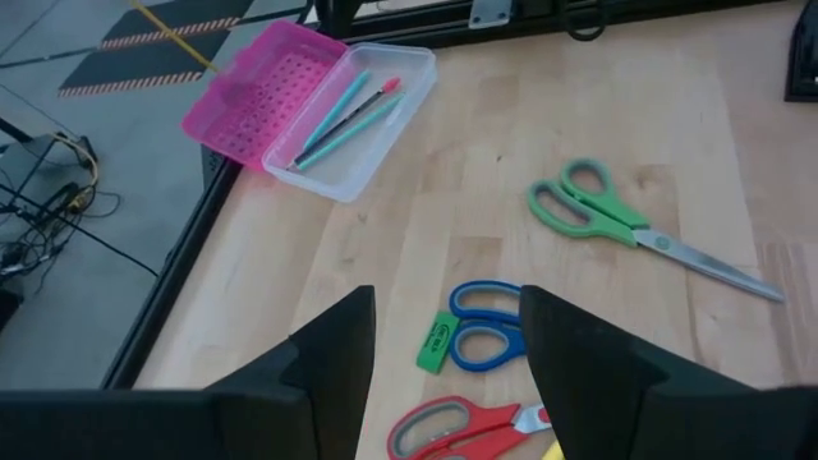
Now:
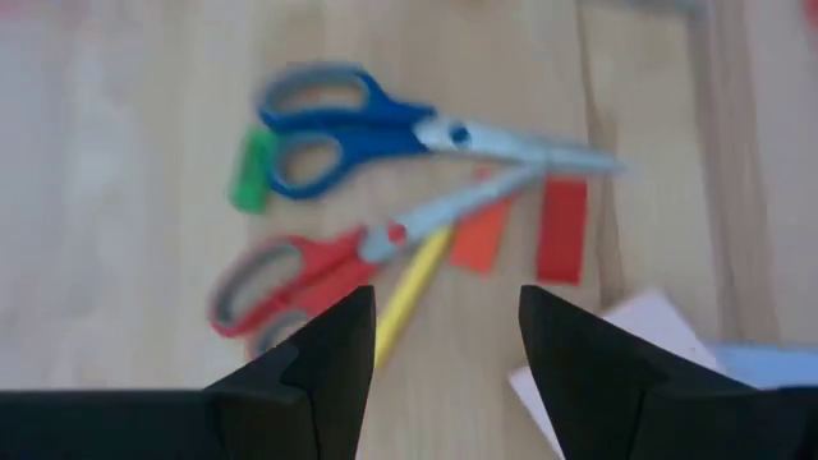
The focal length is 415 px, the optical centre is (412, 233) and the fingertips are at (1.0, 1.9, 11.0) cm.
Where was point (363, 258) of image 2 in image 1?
[517, 427]
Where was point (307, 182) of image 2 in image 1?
[478, 361]
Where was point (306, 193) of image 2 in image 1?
[476, 369]
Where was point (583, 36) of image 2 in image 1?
[690, 296]
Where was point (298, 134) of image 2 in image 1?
[475, 324]
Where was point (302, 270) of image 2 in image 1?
[466, 425]
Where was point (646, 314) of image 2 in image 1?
out of view
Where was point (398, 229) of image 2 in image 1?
[544, 411]
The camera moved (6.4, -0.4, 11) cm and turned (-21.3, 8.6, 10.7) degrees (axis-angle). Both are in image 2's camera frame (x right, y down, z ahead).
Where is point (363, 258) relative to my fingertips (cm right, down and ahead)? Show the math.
In image 1: (517, 427)
Lens distortion: small
Without the rotation = (517, 427) rotated by (21.3, -8.6, -10.7) degrees = (463, 244)
Disparity in x = 463 − 363 = 100 px
Pixels from centre = 463 − 412 = 51 px
Depth = (focal length × move right − pixels from centre × move ahead) ÷ disparity = (415 × 6.4 − 51 × 11) ÷ 100 = (2656 − 561) ÷ 100 = 2095 ÷ 100 = 20.9 cm
Right of the camera = (x − centre x) × depth ÷ focal length = (363 − 412) × 20.9 ÷ 415 = -2.5 cm
Down from the camera = (y − centre y) × depth ÷ focal length = (258 − 233) × 20.9 ÷ 415 = 1.3 cm
From the fingertips = (right, down, depth) − fingertips = (-2.5, 1.3, 20.9) − (1.0, 1.9, 11.0) = (-3.5, -0.6, 9.9) cm
If I closed now, would that point be between the fingertips? no
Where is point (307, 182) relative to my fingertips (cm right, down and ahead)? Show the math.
In image 1: (478, 361)
Lens distortion: small
Without the rotation = (478, 361) rotated by (21.3, -8.6, -10.7) degrees = (421, 195)
Disparity in x = 421 − 307 = 114 px
Pixels from centre = 421 − 412 = 9 px
Depth = (focal length × move right − pixels from centre × move ahead) ÷ disparity = (415 × 6.4 − 9 × 11) ÷ 114 = (2656 − 99) ÷ 114 = 2557 ÷ 114 = 22.4 cm
Right of the camera = (x − centre x) × depth ÷ focal length = (307 − 412) × 22.4 ÷ 415 = -5.7 cm
Down from the camera = (y − centre y) × depth ÷ focal length = (182 − 233) × 22.4 ÷ 415 = -2.8 cm
From the fingertips = (right, down, depth) − fingertips = (-5.7, -2.8, 22.4) − (1.0, 1.9, 11.0) = (-6.7, -4.7, 11.4) cm
If I closed now, would that point be between the fingertips? no
